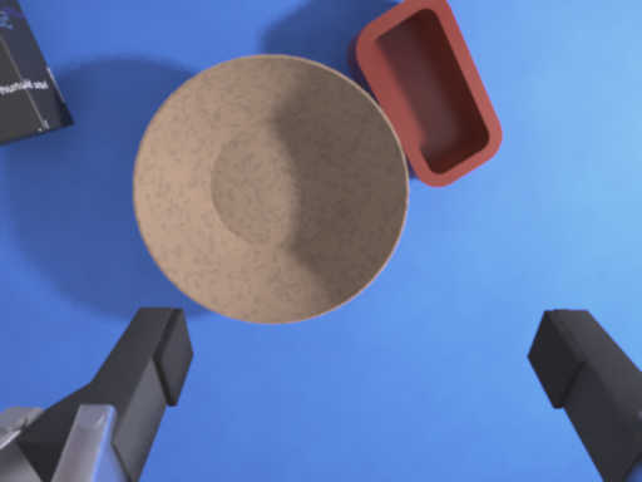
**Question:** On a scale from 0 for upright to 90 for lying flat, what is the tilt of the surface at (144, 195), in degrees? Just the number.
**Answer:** 32

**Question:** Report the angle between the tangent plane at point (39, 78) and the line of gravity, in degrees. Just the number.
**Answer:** 0

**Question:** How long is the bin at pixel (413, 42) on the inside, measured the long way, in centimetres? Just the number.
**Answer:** 8.7

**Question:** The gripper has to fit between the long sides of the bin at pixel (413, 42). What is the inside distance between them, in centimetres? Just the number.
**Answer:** 4.1

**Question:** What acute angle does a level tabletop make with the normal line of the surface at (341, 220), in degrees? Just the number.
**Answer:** 46

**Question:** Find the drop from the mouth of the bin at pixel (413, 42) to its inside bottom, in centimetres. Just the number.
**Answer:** 2.4

